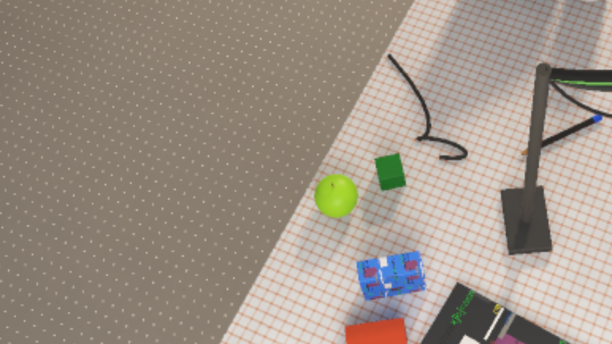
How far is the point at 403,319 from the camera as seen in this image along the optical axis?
3.605 ft

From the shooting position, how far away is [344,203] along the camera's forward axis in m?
1.18

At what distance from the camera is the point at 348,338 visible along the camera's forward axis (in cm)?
110.1

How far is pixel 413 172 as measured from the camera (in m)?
1.23
